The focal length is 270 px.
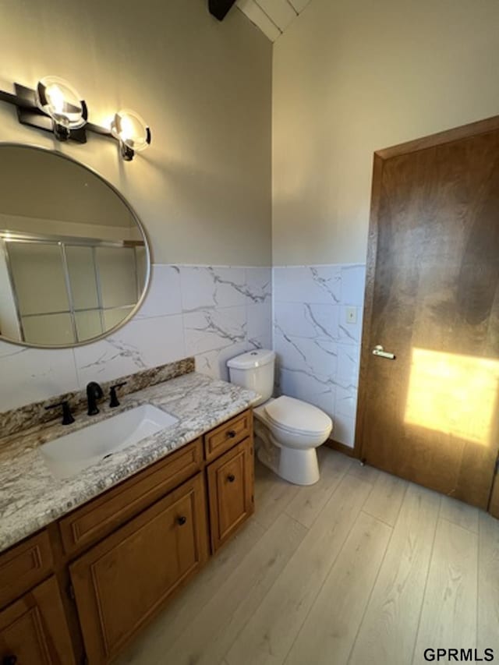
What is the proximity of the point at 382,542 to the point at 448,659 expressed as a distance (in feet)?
1.48

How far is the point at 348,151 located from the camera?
5.63 feet

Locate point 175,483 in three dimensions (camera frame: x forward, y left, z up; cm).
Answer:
(107, 29, -60)

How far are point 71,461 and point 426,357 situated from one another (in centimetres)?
188

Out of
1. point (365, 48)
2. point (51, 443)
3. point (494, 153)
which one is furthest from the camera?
point (365, 48)

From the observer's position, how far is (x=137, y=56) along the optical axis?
129 centimetres

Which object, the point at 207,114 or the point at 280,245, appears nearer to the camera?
the point at 207,114

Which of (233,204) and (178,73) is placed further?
(233,204)

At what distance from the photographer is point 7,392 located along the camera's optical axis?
106 cm

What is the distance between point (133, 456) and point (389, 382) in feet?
5.19

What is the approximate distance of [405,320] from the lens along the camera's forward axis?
1.66m

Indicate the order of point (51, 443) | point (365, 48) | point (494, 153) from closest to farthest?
point (51, 443), point (494, 153), point (365, 48)

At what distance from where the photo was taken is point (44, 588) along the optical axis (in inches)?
29.3

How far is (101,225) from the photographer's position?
1265 millimetres

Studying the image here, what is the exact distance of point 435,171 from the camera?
57.0 inches

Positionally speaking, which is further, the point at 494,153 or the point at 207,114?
the point at 207,114

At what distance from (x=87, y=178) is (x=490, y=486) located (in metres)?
2.64

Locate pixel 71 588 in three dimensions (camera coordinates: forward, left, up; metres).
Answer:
(0.81, 0.53, -0.77)

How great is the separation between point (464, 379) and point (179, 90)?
88.2 inches

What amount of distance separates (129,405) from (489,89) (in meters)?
2.25

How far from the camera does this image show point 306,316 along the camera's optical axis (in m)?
2.12

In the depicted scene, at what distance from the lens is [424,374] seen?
1655 mm

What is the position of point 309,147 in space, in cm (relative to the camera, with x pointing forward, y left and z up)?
(188, -42, 128)
